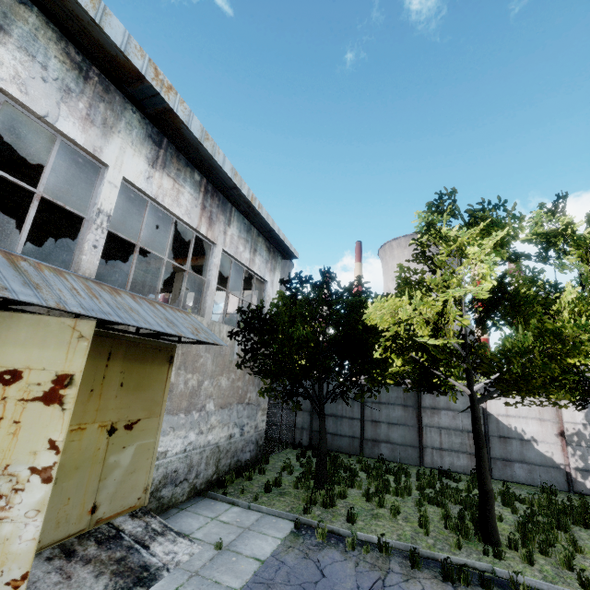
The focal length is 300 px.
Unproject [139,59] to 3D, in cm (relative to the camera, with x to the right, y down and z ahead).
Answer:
(-350, -531, 665)

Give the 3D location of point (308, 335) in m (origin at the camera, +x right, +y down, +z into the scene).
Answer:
(0.60, 1.80, 13.24)

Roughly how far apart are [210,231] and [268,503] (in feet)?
28.9

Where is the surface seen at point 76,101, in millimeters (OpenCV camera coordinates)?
(-4485, -3956, 6043)

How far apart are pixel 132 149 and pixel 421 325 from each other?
898cm

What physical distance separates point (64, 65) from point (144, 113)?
2024 millimetres

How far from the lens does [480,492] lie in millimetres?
8109

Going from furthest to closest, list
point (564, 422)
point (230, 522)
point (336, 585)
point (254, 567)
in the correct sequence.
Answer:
point (564, 422)
point (230, 522)
point (254, 567)
point (336, 585)

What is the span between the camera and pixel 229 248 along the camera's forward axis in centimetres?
1104

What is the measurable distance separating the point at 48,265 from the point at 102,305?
4.31 ft

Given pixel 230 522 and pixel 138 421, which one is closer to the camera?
pixel 138 421

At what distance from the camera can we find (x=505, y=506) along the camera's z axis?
405 inches

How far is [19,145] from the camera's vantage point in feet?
30.7

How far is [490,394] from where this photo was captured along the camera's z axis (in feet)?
27.8

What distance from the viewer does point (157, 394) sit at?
774cm

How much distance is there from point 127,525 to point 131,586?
1.62 meters

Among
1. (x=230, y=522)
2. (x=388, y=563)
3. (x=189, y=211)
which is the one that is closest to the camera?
(x=388, y=563)

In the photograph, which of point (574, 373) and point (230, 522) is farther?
point (574, 373)

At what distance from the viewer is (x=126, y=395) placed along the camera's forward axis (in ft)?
22.7

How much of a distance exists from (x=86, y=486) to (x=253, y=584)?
151 inches

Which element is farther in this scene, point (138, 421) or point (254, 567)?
point (138, 421)

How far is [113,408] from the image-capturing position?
661cm

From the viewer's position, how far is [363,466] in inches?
516
